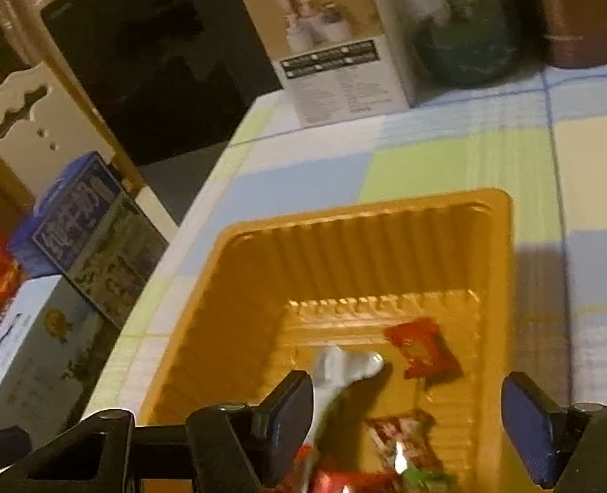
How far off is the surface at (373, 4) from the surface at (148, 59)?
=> Best guess: 0.492 meters.
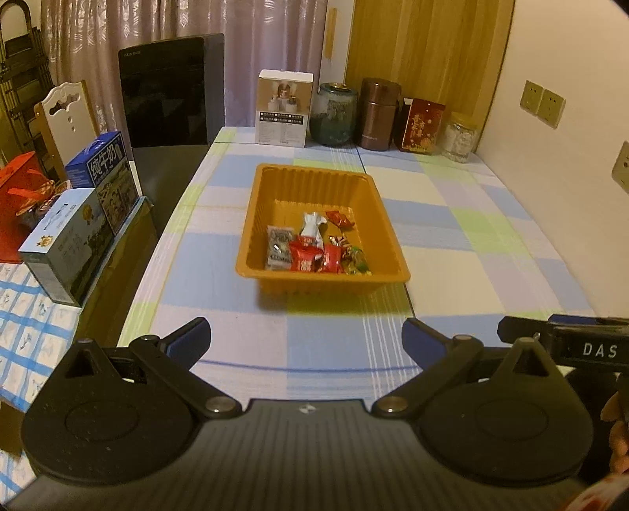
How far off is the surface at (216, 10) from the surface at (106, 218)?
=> Best guess: 1.260 meters.
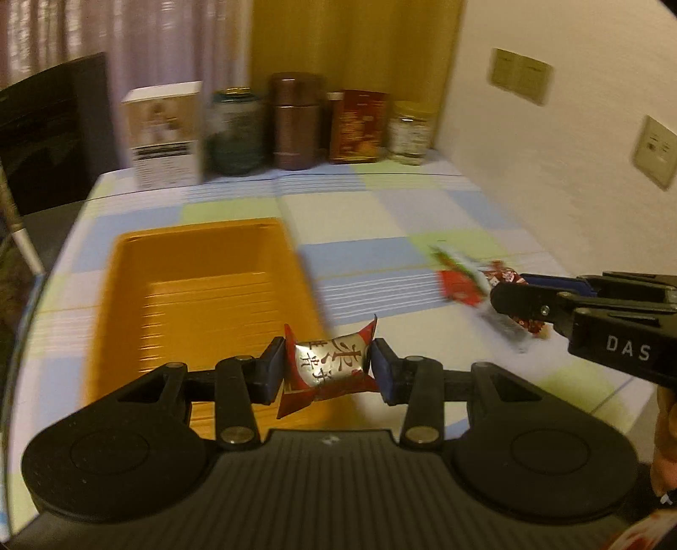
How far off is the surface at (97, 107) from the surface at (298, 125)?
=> Best guess: 0.587 meters.
